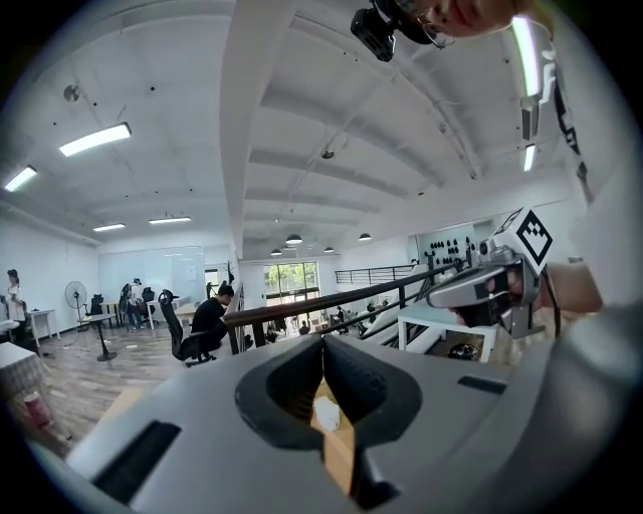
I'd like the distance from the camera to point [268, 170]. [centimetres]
Its depth is about 339.6 cm.
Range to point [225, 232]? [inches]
About 196.1 in from the camera.
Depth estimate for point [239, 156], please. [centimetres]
Roughly 100.9 cm.
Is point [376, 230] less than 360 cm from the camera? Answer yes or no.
No
